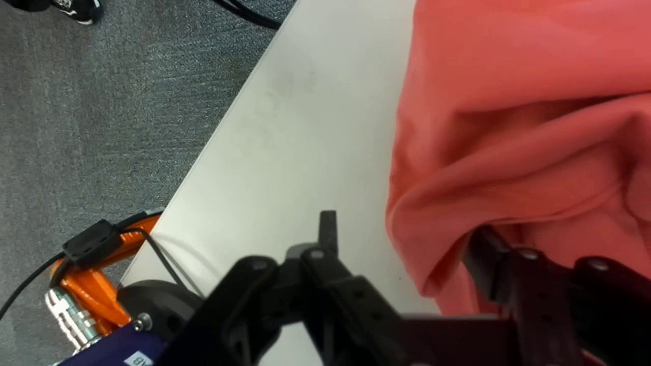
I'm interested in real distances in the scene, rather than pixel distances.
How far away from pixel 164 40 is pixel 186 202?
1092mm

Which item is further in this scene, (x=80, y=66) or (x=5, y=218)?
(x=5, y=218)

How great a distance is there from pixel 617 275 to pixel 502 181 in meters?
0.052

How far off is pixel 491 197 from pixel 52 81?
5.630ft

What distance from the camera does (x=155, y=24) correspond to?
117.8 centimetres

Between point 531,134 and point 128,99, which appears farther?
point 128,99

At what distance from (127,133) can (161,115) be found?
0.176 meters

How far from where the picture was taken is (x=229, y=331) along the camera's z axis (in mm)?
89

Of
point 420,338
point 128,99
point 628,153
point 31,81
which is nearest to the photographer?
point 420,338

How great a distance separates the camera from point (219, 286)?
0.348 ft

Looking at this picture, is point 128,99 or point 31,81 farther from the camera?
point 31,81

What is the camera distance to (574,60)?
0.129 meters

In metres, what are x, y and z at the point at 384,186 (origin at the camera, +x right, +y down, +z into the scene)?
(0.034, 0.001, 0.221)

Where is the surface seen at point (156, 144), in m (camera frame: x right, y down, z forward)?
(-0.574, -0.136, 1.258)

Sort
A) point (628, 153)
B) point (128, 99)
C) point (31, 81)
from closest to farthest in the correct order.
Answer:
point (628, 153) → point (128, 99) → point (31, 81)

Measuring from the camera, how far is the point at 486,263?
5.38 inches

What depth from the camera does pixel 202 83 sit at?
1148mm

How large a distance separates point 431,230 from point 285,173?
11.5 cm

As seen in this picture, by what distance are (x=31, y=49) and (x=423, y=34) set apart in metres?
1.781

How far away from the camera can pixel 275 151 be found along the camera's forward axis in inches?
9.58

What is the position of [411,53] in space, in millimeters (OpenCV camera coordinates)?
(40, -63, 178)

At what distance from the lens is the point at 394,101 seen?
210 millimetres

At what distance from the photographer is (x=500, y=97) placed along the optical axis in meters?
0.144
